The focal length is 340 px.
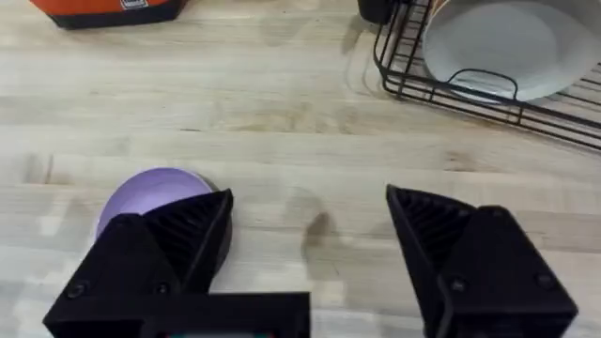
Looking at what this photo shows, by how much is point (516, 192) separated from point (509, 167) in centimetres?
3.3

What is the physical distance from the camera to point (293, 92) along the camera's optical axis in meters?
0.492

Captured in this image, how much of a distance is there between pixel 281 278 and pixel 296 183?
4.86 inches

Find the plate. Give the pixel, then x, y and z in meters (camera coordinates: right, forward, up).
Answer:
(150, 195), at (-0.215, 0.479, -0.044)

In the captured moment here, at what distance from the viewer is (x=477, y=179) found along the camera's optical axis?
43.3 cm

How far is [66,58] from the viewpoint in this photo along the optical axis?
1.824 feet

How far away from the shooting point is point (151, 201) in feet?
1.570

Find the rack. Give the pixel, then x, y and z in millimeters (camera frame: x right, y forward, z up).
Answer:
(404, 80), at (134, 463, 113)

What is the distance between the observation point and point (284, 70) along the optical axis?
0.502 meters

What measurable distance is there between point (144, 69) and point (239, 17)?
6.65 inches

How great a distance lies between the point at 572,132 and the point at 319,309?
38.7cm

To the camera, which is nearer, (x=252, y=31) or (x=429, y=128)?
(x=429, y=128)

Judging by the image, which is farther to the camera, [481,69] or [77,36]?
[77,36]

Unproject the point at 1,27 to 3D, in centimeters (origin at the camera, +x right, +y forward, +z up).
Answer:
(-51.9, 58.8, 23.4)

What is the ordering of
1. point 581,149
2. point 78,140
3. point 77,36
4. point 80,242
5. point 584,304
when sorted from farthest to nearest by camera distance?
1. point 77,36
2. point 78,140
3. point 80,242
4. point 581,149
5. point 584,304

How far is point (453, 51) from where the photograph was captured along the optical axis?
1.357 ft

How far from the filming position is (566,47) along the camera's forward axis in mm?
367

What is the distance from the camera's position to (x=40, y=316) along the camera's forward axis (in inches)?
18.27

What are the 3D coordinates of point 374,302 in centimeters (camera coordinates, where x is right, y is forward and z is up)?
(8.4, 41.7, -16.9)
